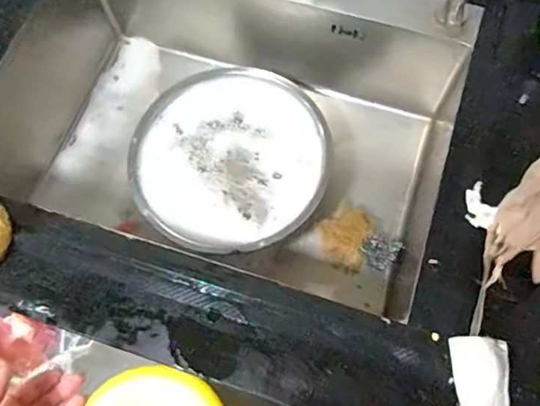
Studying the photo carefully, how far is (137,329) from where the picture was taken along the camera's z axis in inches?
21.39

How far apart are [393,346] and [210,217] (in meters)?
0.285

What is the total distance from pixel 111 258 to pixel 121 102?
1.159 ft

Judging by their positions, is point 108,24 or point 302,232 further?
point 108,24

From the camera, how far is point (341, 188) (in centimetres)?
77.5

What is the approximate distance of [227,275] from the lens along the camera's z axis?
563 mm

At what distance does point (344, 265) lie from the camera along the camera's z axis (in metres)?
0.733

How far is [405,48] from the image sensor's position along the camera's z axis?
80.1 cm

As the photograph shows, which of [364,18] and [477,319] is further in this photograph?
[364,18]

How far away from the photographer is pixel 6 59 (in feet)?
2.325

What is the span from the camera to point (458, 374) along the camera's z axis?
0.501m

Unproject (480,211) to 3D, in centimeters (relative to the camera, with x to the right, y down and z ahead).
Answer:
(22.4, 0.9, 54.5)

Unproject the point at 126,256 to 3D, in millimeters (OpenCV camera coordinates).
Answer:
(-148, 55, 563)

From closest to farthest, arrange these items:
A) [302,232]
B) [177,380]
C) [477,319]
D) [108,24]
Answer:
[477,319] → [302,232] → [108,24] → [177,380]

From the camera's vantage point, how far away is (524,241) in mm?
513

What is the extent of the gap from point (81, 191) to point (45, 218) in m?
0.209

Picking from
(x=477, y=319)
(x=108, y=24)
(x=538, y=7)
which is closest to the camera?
(x=477, y=319)

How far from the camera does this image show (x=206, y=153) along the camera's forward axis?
28.53 inches

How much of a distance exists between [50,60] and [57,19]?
0.202 ft

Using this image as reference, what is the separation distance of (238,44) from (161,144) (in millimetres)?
248

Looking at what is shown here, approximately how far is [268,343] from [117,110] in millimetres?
469

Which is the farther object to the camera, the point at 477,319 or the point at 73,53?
the point at 73,53

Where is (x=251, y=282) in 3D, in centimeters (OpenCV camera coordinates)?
(-1.8, 8.4, 56.2)
